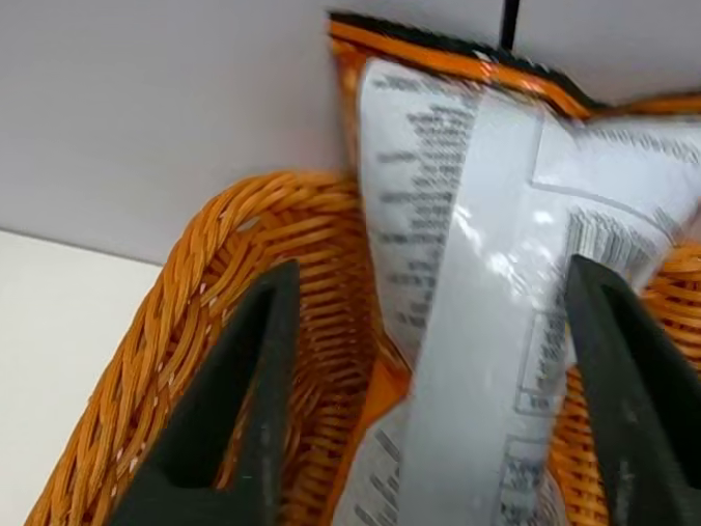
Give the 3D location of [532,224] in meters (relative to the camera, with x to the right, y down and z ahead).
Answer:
(0.037, -0.008, 0.138)

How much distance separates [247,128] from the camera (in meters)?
0.218

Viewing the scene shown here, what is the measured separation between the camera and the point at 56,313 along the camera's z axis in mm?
300

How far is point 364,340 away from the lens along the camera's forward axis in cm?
24.6

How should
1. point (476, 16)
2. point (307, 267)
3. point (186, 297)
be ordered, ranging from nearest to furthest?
1. point (476, 16)
2. point (186, 297)
3. point (307, 267)

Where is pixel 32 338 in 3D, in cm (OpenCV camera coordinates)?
(-13.8, 3.3, 29.4)

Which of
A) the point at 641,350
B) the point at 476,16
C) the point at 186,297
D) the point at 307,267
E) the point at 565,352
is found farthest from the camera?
the point at 307,267

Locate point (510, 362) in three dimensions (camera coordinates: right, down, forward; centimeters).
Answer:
(3.2, 2.0, 13.4)

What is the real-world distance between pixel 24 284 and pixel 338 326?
0.529 ft

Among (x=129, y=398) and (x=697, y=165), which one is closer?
(x=697, y=165)

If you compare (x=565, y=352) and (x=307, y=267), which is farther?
(x=307, y=267)

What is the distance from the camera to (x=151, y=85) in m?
0.216

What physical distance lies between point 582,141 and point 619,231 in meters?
0.021

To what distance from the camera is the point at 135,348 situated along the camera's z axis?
0.186 m

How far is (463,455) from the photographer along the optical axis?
0.133 m

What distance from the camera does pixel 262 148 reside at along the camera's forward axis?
0.223m

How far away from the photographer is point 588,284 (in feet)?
0.424

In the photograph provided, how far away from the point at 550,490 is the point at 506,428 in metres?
0.021

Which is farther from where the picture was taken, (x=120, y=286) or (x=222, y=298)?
(x=120, y=286)

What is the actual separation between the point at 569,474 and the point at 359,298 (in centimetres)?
9.9

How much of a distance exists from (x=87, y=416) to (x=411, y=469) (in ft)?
0.292

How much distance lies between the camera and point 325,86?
19.4 centimetres

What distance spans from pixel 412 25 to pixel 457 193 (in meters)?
0.050
